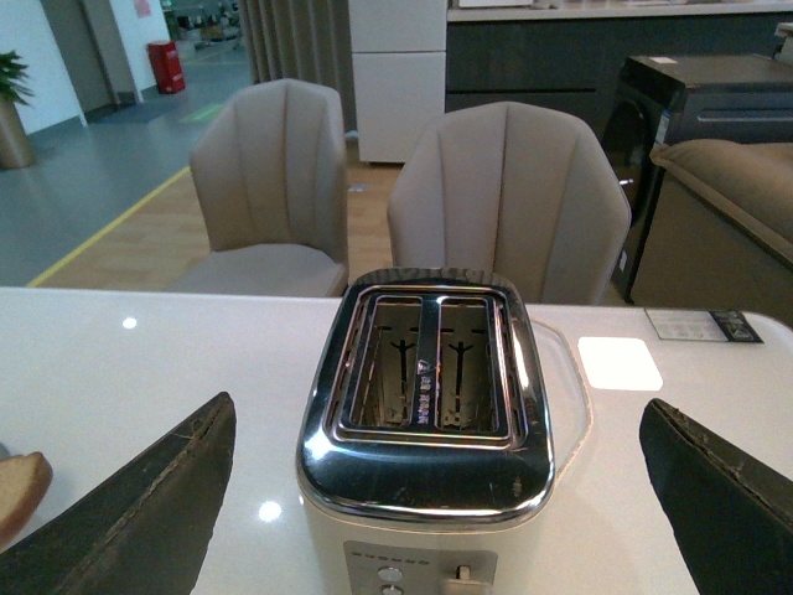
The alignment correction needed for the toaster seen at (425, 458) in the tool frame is 0.8 centimetres to the right and 14.5 centimetres down.
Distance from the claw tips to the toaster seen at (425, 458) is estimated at 18.9 centimetres.
